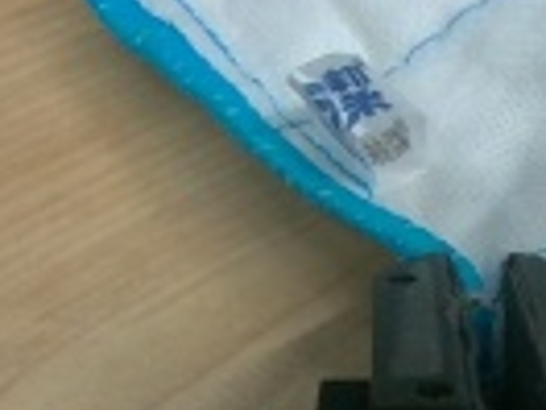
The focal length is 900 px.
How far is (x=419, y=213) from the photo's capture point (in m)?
0.11

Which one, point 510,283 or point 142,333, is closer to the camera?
point 510,283

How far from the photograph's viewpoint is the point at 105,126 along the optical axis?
14.2cm

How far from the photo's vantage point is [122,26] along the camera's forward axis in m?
0.13

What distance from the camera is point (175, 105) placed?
0.14 metres

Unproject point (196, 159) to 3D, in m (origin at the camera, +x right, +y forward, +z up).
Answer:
(-0.011, 0.137, 0.006)

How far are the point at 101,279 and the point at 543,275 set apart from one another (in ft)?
0.21

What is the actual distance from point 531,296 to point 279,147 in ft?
0.14

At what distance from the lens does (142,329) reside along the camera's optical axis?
12.2cm

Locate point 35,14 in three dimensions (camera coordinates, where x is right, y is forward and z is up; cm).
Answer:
(-3.8, 15.7, 3.0)

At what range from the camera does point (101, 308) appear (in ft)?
0.41

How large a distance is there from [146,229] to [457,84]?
0.05 meters

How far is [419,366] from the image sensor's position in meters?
0.08

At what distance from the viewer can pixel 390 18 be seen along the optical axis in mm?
124

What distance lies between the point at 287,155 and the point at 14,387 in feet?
0.15

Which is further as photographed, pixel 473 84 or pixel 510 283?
pixel 473 84

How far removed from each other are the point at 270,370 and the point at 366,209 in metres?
0.03

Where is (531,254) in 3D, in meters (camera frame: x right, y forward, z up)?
(0.029, 0.096, -0.005)

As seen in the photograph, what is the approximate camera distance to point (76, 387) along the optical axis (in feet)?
0.39

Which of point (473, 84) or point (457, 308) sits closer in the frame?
point (457, 308)
